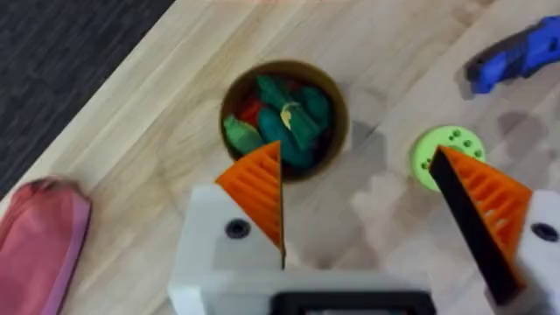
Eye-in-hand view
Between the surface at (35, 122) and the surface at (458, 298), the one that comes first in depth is the surface at (458, 298).
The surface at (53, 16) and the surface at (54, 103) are 13.9 inches apart.
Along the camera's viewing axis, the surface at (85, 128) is 17.5 inches out.
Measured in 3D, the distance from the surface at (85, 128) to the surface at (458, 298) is 21.9 inches.
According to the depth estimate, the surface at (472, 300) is 16.5 inches from the camera.
